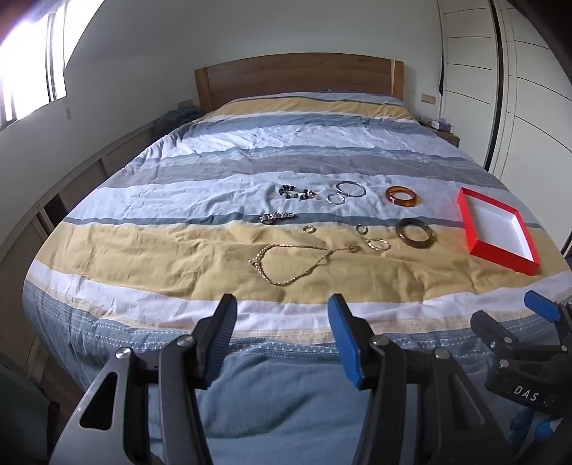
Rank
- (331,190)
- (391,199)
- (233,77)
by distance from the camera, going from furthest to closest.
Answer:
1. (233,77)
2. (331,190)
3. (391,199)

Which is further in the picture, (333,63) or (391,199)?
(333,63)

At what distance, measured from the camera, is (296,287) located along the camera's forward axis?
291mm

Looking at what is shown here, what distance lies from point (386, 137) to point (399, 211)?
0.609m

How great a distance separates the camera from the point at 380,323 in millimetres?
222

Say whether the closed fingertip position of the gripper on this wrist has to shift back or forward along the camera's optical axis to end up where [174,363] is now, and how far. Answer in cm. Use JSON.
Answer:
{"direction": "back", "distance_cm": 7.2}

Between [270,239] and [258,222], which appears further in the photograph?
[258,222]

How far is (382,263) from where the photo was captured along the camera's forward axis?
0.991 ft

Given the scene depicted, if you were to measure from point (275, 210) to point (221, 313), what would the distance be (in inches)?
13.69

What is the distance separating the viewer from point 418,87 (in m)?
1.394

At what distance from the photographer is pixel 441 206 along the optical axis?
0.407 metres

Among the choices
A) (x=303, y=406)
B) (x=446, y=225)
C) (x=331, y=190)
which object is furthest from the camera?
(x=331, y=190)

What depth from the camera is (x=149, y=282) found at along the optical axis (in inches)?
12.28

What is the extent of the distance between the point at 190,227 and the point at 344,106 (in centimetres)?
139.6

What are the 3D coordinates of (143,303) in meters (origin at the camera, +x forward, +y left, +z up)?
(0.276, 0.212, -0.095)

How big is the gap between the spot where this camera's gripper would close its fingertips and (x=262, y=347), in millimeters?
107

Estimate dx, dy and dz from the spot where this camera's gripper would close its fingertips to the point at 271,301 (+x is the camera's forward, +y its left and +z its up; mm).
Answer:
(147, 15, -44)

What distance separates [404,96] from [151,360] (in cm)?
232.3

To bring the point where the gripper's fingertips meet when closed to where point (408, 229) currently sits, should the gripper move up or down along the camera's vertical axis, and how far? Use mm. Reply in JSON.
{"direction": "up", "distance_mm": 57}

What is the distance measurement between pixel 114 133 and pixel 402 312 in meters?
1.939

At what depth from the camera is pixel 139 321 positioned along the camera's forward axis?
0.838ft

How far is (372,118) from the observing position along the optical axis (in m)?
1.159

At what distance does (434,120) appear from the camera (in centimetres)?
144.4

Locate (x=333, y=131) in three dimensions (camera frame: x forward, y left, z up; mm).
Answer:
(888, -229, 496)

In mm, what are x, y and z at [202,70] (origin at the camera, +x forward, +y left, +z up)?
(1428, 721, 1527)

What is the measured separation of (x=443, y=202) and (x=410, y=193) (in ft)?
0.301

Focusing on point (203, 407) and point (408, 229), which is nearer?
point (203, 407)
